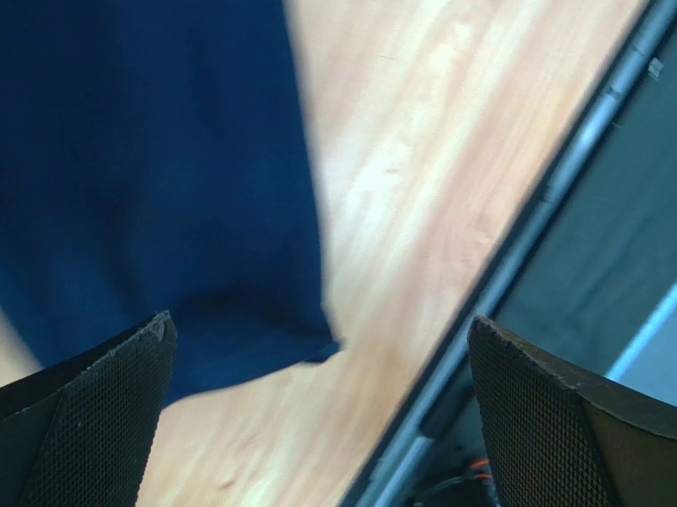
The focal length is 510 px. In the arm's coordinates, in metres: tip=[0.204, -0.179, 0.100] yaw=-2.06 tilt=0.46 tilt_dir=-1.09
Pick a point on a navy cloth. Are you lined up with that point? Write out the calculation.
Navy cloth: at (85, 155)
Going straight down, the gripper lands at: (263, 205)
Gap right in the image ~ -0.071 m
Gap up in the image ~ 0.028 m
Image right, in the arm's axes = (cos(yaw), sin(yaw)) = (cos(-2.06), sin(-2.06)) = (-0.470, -0.883)
Image up, in the arm's axes = (-sin(yaw), cos(yaw)) = (0.883, -0.470)
Move = gap right * image right + gap up * image up = -0.071 * (-0.470, -0.883) + 0.028 * (0.883, -0.470) = (0.058, 0.050) m
New position = tip + move = (0.204, -0.179) + (0.058, 0.050) = (0.262, -0.129) m
Distance to move = sqrt(0.058**2 + 0.050**2) = 0.077 m
Lined up (within 0.02 m)? 0.077 >= 0.02, so no
